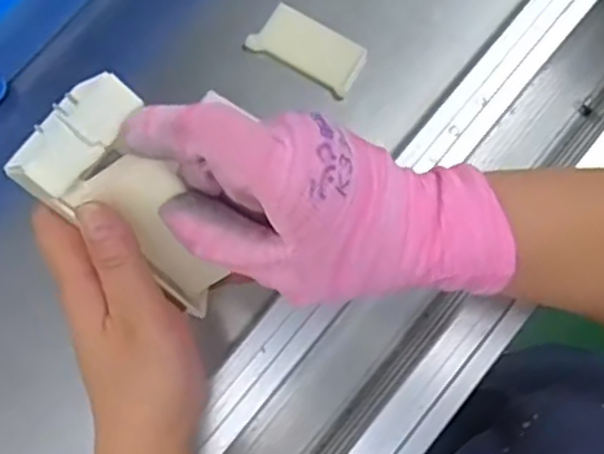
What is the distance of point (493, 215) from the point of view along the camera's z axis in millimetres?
296

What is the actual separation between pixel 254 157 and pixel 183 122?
0.091 ft

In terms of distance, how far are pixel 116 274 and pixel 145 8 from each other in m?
0.334

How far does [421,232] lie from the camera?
0.291 meters

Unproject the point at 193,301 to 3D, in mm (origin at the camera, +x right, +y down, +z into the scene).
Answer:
(-49, 33, 331)

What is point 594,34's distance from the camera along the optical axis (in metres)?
0.511

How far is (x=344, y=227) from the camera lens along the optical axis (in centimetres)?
26.8

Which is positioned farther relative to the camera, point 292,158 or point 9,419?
point 9,419

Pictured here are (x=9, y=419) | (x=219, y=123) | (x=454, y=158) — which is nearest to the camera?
(x=219, y=123)

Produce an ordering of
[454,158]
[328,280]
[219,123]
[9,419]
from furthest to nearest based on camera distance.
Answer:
1. [9,419]
2. [454,158]
3. [328,280]
4. [219,123]

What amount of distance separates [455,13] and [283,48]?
12.9 centimetres

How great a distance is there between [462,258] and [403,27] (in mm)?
279

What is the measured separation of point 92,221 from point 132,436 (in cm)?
8.5

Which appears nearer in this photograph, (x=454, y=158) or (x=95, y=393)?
(x=95, y=393)

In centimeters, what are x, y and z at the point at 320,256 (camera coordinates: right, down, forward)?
(0.7, 1.1, 27.4)

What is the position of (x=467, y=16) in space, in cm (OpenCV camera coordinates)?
(12.0, -15.3, 53.1)

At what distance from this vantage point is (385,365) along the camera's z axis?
47.5 cm

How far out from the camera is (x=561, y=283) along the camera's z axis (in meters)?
0.325

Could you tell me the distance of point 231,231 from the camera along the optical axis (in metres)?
0.285

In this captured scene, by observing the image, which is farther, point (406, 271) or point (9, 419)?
point (9, 419)

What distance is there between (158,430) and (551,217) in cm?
19.0

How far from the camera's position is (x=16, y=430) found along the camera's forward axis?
0.515 meters

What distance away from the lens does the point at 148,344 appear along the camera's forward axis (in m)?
0.287
